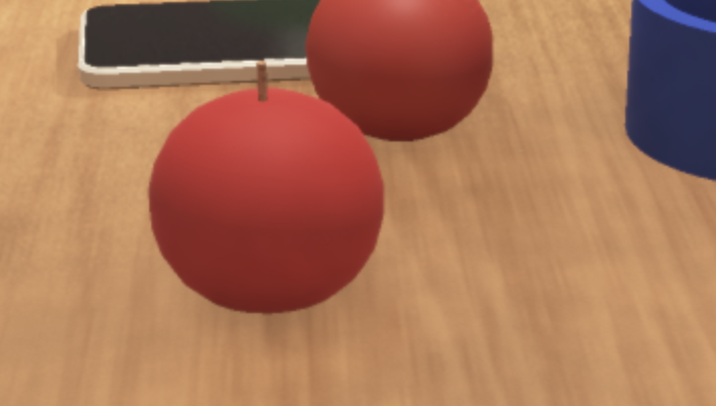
Estimate the true distance between the point at (353, 102) and the point at (622, 384).
Approx. 156 mm
Estimate the true distance between the point at (77, 190) and the point at (460, 378).
Approx. 161 mm
Estimate the true distance between the point at (89, 43) and the point at (420, 7).
Approx. 149 mm
